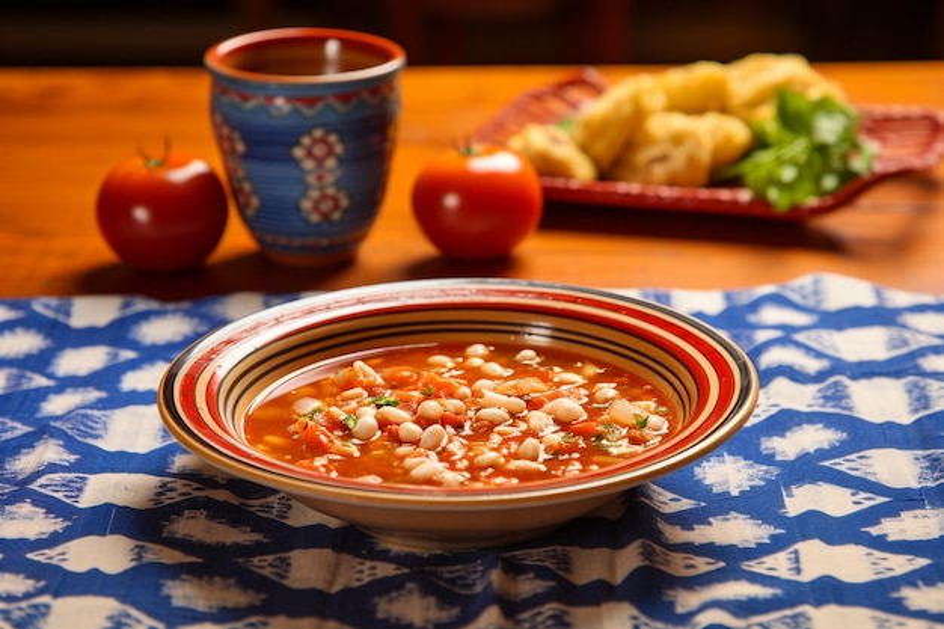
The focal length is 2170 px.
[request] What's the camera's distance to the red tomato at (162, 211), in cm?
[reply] The depth of the red tomato at (162, 211) is 111.4cm.
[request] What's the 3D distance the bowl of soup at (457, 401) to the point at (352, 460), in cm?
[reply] The distance of the bowl of soup at (457, 401) from the point at (352, 460) is about 5.8cm.
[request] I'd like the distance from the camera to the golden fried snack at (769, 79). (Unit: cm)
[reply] From the viewpoint of this photo, the golden fried snack at (769, 79) is 126.3cm away.
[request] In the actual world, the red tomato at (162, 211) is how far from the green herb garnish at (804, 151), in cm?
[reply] A straight line from the red tomato at (162, 211) to the green herb garnish at (804, 151) would be 35.0cm long.
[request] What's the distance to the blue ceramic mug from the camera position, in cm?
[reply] The depth of the blue ceramic mug is 111.3cm.
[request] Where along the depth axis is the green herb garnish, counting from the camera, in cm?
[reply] The distance between the lens and the green herb garnish is 118.3cm.
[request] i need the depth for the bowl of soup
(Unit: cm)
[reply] The bowl of soup lies at roughly 89.6cm from the camera.
